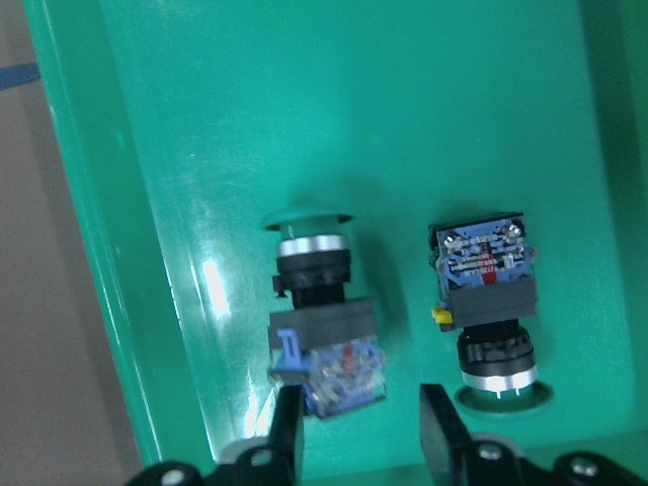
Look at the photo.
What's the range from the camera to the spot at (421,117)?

7.8 inches

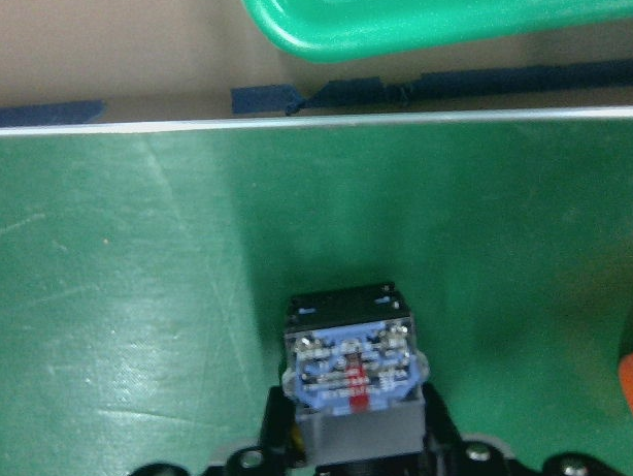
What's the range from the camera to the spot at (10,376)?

6.4 inches

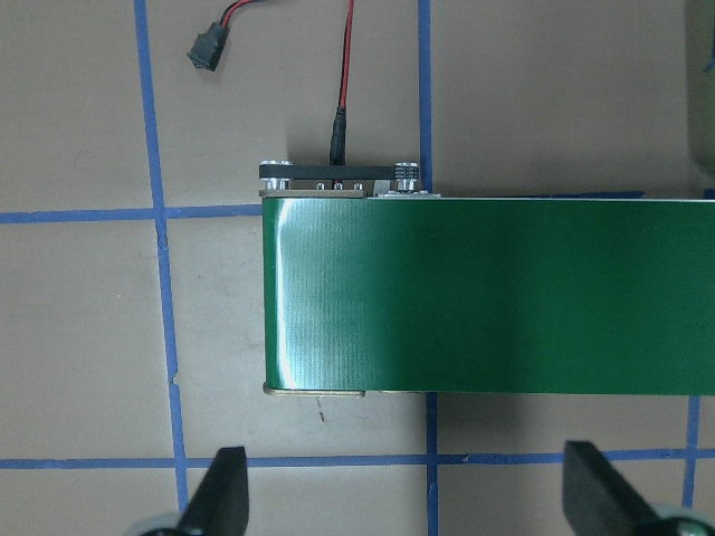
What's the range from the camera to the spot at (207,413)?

19.3 inches

